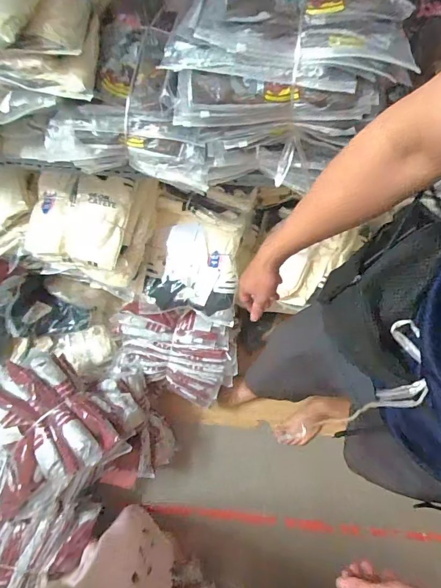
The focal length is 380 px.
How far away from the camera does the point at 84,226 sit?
0.871 meters

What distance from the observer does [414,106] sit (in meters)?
0.324

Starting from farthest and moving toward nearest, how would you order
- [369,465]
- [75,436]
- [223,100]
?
1. [75,436]
2. [369,465]
3. [223,100]

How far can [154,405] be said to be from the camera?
1.153 m

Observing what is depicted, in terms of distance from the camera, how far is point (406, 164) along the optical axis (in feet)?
1.146

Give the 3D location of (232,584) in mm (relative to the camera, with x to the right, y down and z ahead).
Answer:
(35, 836, 1081)

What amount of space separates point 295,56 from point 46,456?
0.934 m

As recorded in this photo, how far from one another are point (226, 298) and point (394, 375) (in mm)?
641

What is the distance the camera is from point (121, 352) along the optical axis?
3.713 feet

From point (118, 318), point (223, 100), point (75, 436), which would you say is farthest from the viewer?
point (118, 318)

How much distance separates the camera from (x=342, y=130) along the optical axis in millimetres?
524

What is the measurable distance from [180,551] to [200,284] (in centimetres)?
77.6

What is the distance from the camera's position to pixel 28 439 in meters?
0.914

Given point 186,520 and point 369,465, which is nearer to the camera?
point 369,465

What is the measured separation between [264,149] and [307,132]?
0.110m

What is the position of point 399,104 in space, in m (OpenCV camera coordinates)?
(0.162, -0.171, 0.339)

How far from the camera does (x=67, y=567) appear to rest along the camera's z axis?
37.22 inches

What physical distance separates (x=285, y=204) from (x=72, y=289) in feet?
2.384

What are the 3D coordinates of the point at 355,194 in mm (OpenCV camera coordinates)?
(143, -105, 397)

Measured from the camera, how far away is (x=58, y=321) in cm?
120.3

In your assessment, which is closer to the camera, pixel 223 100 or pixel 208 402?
pixel 223 100

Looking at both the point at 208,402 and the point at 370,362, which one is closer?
the point at 370,362

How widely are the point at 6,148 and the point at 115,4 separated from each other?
0.317m
